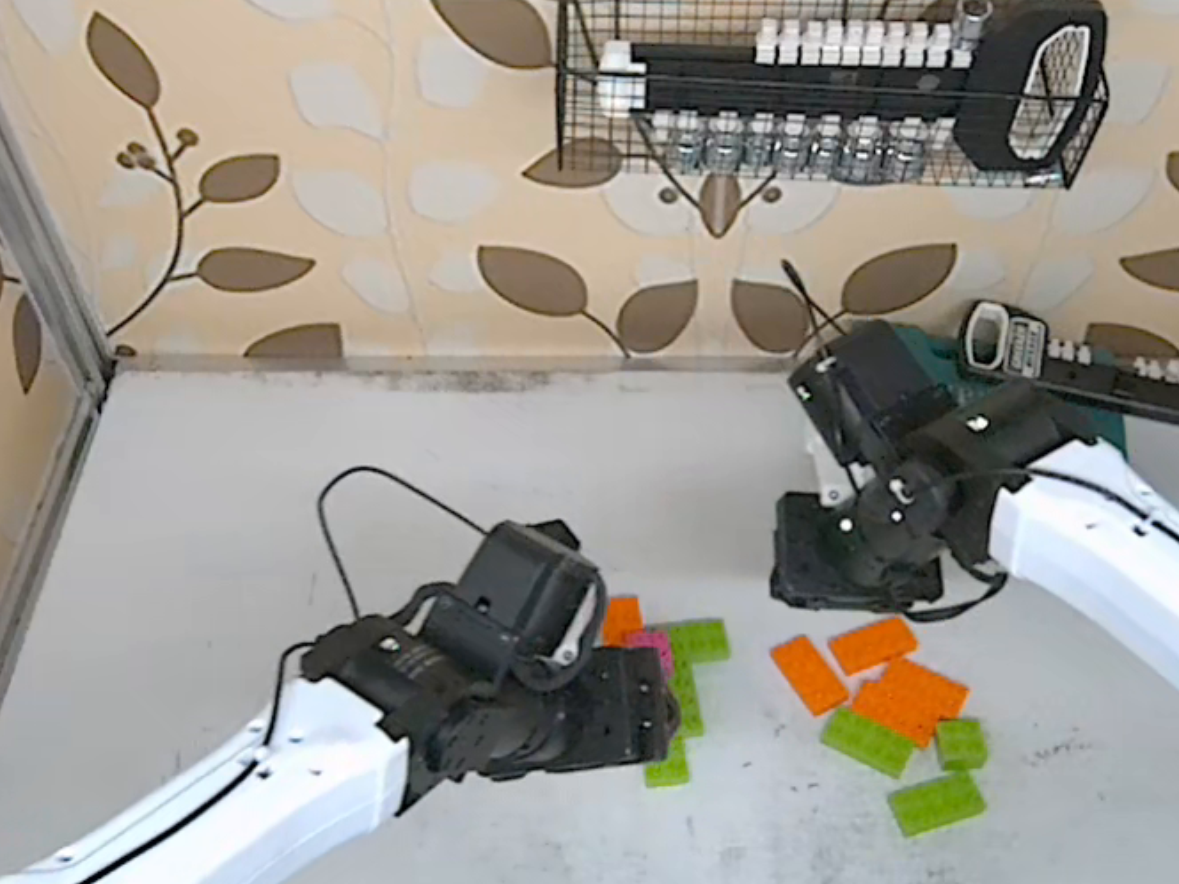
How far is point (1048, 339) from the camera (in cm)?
115.9
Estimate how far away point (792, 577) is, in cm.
77.9
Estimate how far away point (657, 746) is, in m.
0.742
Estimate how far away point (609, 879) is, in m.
0.917
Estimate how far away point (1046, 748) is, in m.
0.980
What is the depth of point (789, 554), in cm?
78.1
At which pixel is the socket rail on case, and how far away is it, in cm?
(997, 339), 116.1 cm
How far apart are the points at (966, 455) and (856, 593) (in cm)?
18.3
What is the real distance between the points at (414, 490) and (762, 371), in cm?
55.7
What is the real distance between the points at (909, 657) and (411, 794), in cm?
54.2
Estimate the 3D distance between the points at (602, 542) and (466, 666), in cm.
17.9
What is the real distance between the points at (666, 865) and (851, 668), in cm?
21.8
